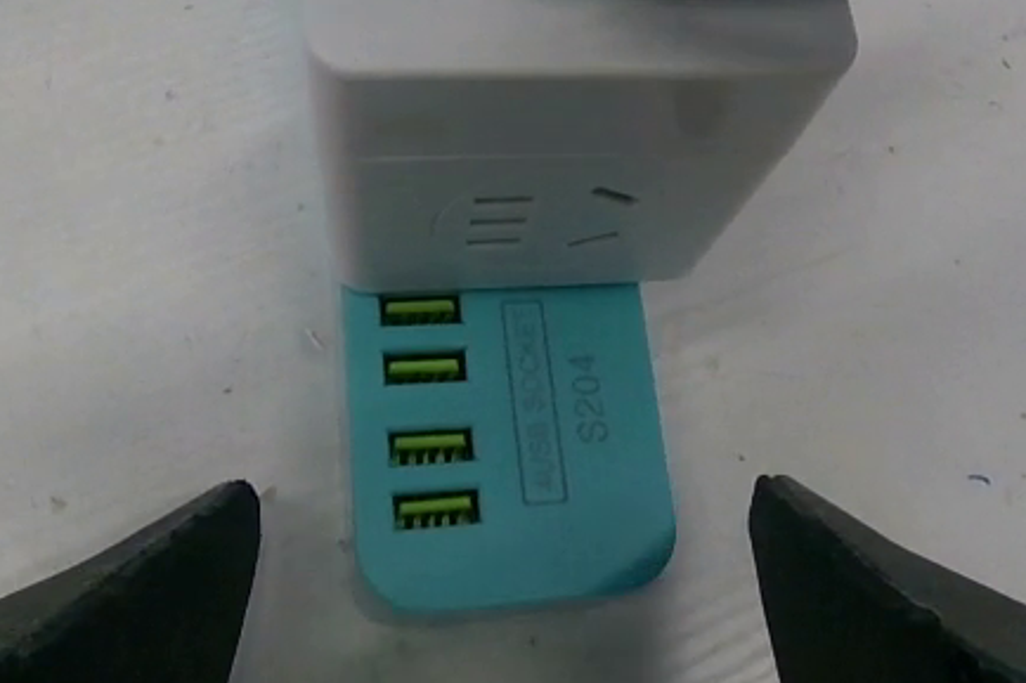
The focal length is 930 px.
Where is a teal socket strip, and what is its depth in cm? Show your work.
Position in the image: (509, 476)
Edge pixels: (501, 292), (518, 606)
Apparent size = √((518 - 501)² + (606 - 292)²) = 314 px
Physical size ≈ 4.8 cm
Distance = focal length · physical size / apparent size = 930 · 4.8 / 314 = 14.2 cm
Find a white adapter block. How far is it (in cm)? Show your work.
Position in the image: (521, 133)
Edge pixels: (306, 36), (850, 17)
Apparent size = √((850 - 306)² + (36 - 17)²) = 544 px
Physical size ≈ 5.7 cm
Distance = focal length · physical size / apparent size = 930 · 5.7 / 544 = 9.7 cm
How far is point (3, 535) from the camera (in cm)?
14.6
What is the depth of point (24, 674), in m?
0.083
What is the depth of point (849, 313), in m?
0.196
